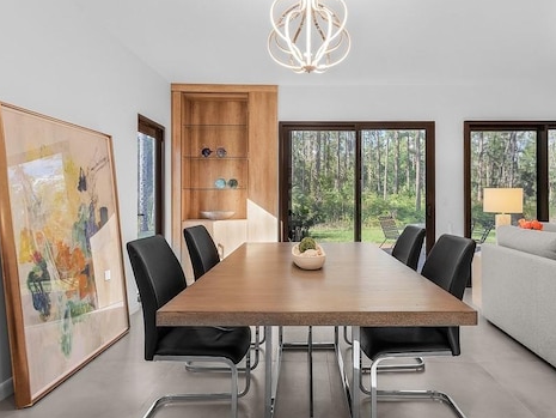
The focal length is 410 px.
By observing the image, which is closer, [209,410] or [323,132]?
[209,410]

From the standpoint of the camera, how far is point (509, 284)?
9.98ft

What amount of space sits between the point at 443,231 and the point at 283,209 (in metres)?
2.06

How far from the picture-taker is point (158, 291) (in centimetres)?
184

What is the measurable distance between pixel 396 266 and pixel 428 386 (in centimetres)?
87

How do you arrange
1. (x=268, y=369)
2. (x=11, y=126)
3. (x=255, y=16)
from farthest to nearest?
1. (x=255, y=16)
2. (x=11, y=126)
3. (x=268, y=369)

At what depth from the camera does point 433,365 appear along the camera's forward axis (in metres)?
2.65

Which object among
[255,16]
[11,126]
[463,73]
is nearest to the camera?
[11,126]

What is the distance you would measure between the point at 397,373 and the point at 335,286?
4.33 feet

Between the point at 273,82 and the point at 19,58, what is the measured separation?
2.98m

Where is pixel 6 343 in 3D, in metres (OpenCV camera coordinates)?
(-1.50, 0.74, 2.36)

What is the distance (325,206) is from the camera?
17.3 feet

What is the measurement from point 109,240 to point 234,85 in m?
2.60

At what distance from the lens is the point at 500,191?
4437mm

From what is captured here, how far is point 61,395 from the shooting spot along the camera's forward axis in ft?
7.70

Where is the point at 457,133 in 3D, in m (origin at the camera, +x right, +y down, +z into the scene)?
(2.29, -0.96, 5.05)

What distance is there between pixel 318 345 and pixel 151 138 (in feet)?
10.0

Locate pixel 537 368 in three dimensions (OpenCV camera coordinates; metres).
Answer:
(1.70, 1.04, 2.57)

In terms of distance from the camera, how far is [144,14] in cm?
315

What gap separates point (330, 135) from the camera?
5204 millimetres

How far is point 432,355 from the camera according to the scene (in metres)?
1.83

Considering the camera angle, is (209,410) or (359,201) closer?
(209,410)
